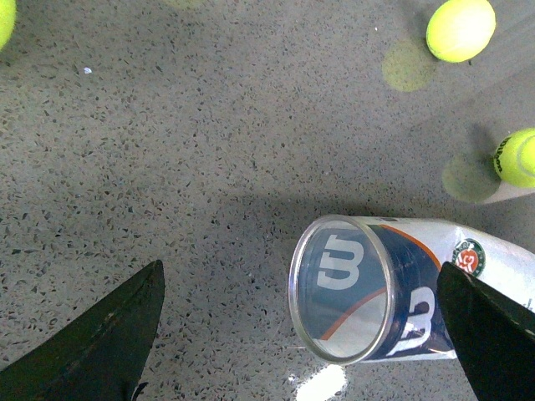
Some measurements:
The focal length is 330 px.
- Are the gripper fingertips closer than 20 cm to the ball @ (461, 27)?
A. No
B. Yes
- A
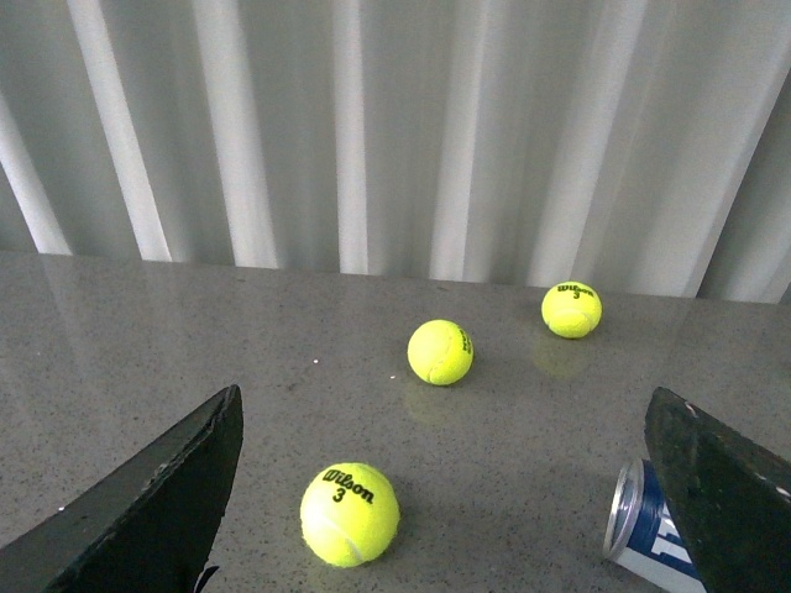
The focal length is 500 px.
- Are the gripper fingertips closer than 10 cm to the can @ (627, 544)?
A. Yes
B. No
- B
